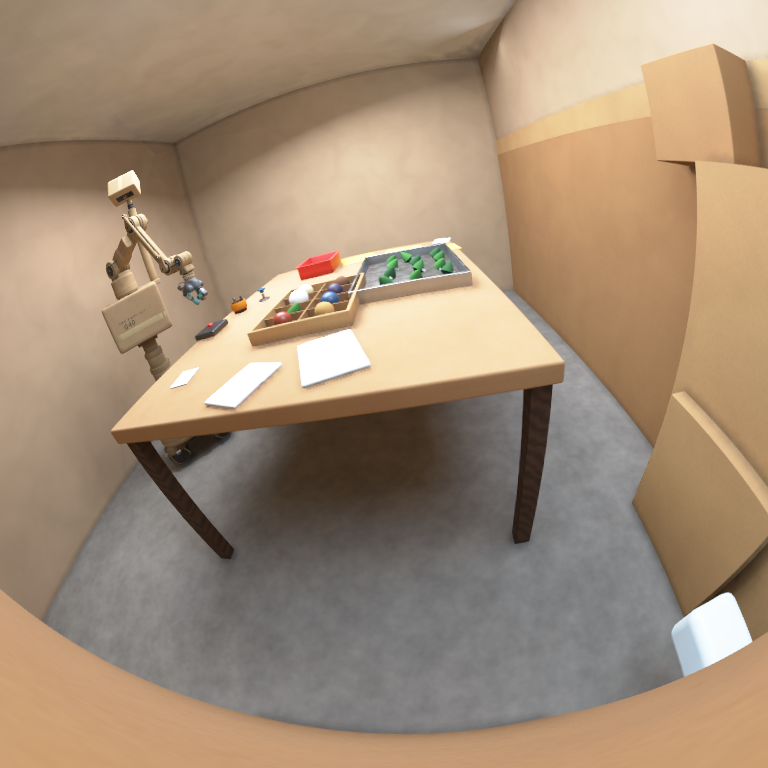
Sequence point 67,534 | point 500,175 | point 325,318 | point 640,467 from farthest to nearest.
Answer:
point 500,175, point 67,534, point 640,467, point 325,318

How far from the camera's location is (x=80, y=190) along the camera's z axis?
4.959 feet

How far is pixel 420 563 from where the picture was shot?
1.14m

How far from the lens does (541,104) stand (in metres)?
1.51

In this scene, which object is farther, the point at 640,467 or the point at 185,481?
the point at 185,481

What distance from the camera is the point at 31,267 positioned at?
1.20 meters

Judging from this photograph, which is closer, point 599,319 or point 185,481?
point 599,319

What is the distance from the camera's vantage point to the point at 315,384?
0.82 m

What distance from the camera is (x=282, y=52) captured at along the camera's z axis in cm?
154.3

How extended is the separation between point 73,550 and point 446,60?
4.93m

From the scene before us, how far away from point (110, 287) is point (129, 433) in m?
1.92

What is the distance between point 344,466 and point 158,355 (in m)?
1.32

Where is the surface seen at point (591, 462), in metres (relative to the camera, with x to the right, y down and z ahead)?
(0.949, 0.359, 1.322)

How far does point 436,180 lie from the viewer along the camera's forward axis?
2.87 m

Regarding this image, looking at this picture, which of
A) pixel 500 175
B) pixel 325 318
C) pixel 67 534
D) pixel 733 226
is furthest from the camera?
pixel 500 175

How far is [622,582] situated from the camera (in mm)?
829

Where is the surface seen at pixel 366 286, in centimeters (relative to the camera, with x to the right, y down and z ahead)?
(-8.0, -44.6, 150.6)

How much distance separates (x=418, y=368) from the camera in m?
0.79

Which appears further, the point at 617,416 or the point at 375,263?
the point at 375,263

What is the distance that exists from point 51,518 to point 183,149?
3659 mm

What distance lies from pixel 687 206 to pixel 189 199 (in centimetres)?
416.5

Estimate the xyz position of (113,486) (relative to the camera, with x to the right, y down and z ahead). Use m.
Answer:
(-1.903, 0.721, 1.775)

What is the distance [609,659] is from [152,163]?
14.968ft
